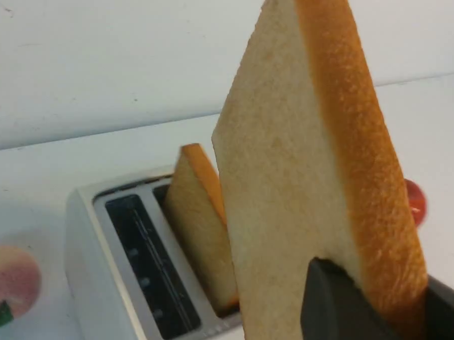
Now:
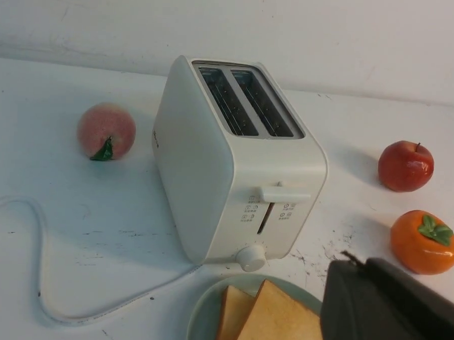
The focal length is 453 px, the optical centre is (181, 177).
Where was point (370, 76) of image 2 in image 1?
hidden
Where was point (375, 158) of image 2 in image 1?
hidden
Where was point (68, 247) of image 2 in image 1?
out of view
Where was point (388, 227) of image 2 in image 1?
hidden
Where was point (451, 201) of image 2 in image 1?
[443, 232]
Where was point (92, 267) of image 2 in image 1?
out of view
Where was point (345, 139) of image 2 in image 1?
hidden
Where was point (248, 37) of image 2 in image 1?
[171, 70]
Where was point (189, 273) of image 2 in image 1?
out of view
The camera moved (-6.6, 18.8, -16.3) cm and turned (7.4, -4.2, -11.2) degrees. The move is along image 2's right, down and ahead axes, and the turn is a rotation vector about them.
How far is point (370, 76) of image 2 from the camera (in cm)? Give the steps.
Same point in image 1: hidden, so can't triangulate
Estimated depth ≈ 93.0 cm
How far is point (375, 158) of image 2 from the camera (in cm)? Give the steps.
Same point in image 1: hidden, so can't triangulate
Estimated depth ≈ 79.1 cm
